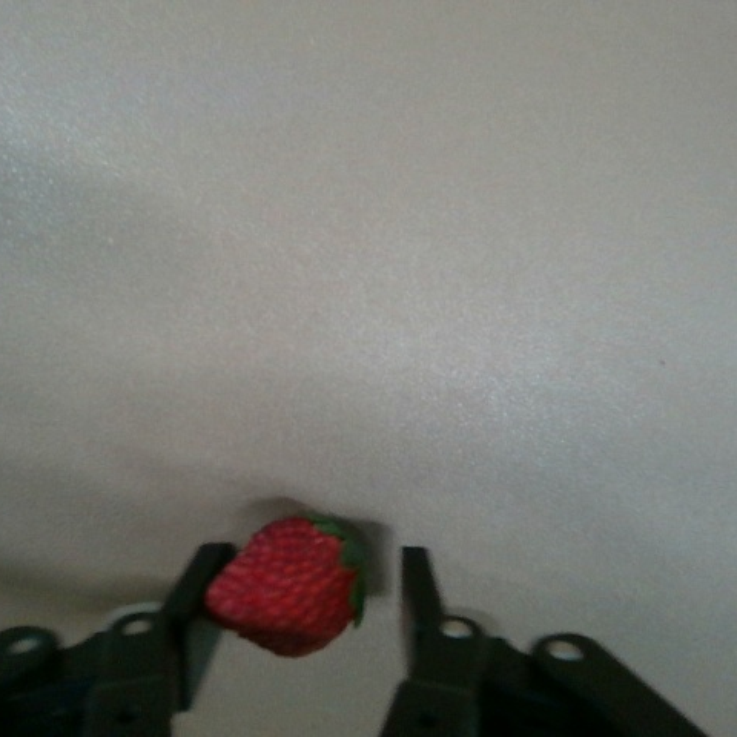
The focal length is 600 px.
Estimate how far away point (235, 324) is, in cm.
14.6
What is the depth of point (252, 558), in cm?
13.8
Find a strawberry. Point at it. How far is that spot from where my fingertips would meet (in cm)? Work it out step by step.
Where the fingertips would meet: at (314, 600), depth ≈ 16.4 cm
Strawberry: at (290, 584), depth ≈ 13.4 cm
Forward = object depth − fingertip depth = 13.4 − 16.4 = -3.0 cm
Right of the fingertips ≈ -0.3 cm
Down from the fingertips ≈ -1.5 cm
Total distance = √(forward² + right² + down²) = √((-3.0)² + (-0.3)² + (-1.5)²) = 3.4 cm
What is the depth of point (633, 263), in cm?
16.6
